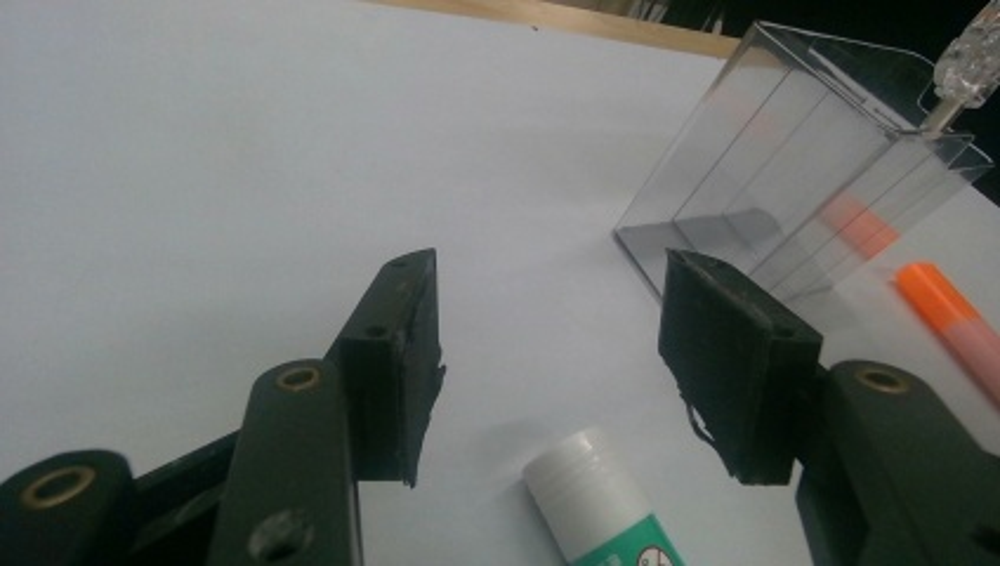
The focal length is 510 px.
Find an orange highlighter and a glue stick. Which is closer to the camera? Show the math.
Orange highlighter: pixel (939, 303), depth ≈ 27.7 cm
Glue stick: pixel (586, 489), depth ≈ 12.9 cm
Compare the depths: 12.9 < 27.7
Closer: glue stick
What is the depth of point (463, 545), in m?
0.13
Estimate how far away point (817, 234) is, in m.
0.18
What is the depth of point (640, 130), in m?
0.32
